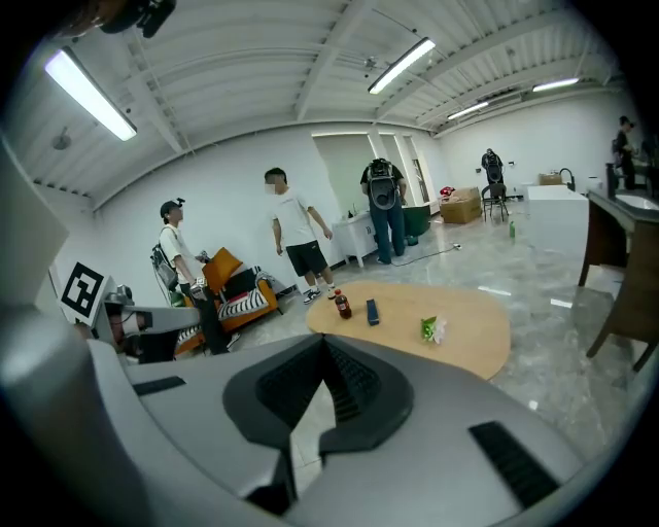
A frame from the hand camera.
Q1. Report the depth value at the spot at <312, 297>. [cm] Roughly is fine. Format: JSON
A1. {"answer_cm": 205}

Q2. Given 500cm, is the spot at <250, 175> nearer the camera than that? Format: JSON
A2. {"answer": true}

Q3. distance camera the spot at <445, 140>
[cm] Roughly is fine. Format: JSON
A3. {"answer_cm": 371}

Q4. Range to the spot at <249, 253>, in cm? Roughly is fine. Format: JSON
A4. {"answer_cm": 227}

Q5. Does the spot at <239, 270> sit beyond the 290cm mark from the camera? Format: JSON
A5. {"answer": false}

